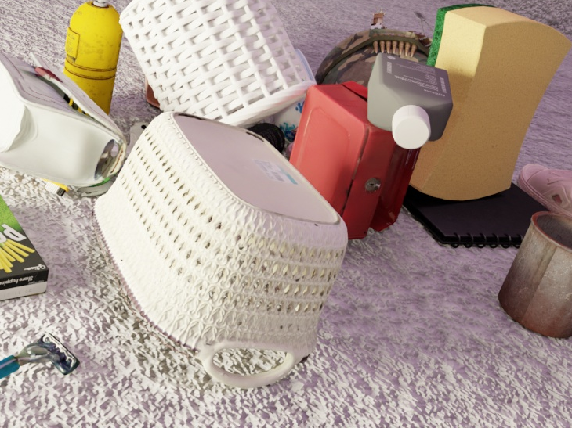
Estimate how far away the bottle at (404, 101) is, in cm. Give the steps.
Edges: (408, 60), (408, 149)
Actual size ≈ 9.6 cm
Size in the image = 149 - 60 = 89 px
Focal length ≈ 720 px
Depth = focal length · actual size / size in the image = 720 · 9.6 / 89 = 77.7 cm
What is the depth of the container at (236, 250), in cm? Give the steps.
Edges: (126, 159), (314, 347)
Actual size ≈ 24.1 cm
Size in the image = √((314 - 126)² + (347 - 159)²) = 266 px
Depth = focal length · actual size / size in the image = 720 · 24.1 / 266 = 65.2 cm
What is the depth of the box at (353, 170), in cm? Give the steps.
Edges: (306, 96), (398, 216)
Actual size ≈ 17.9 cm
Size in the image = √((398 - 306)² + (216 - 96)²) = 151 px
Depth = focal length · actual size / size in the image = 720 · 17.9 / 151 = 85.4 cm
